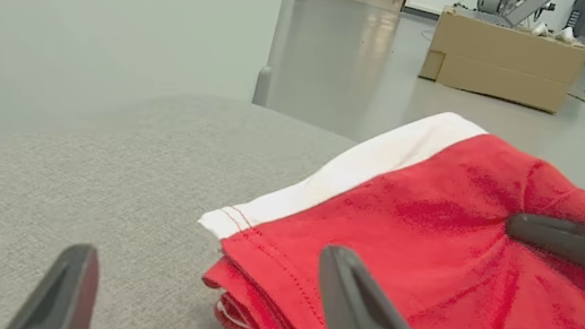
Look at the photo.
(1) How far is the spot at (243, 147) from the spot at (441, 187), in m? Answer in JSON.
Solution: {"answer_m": 0.245}
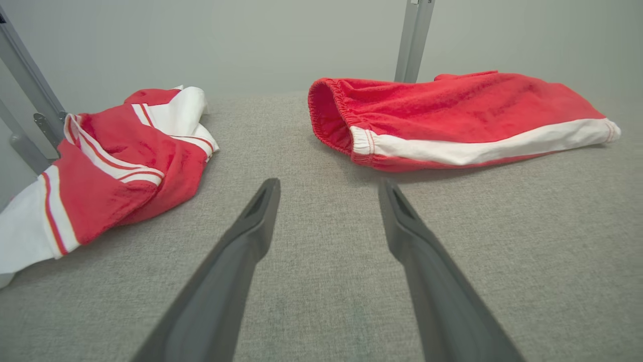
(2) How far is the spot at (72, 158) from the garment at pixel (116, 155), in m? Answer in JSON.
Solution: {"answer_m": 0.040}
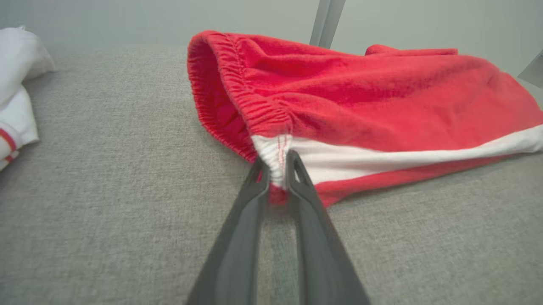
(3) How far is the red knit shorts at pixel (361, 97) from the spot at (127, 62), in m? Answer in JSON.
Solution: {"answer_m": 0.231}
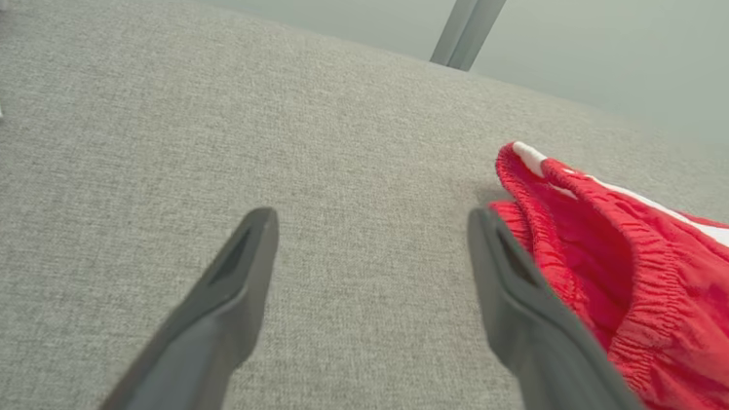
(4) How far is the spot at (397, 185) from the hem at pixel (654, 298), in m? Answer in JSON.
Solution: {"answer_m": 0.124}
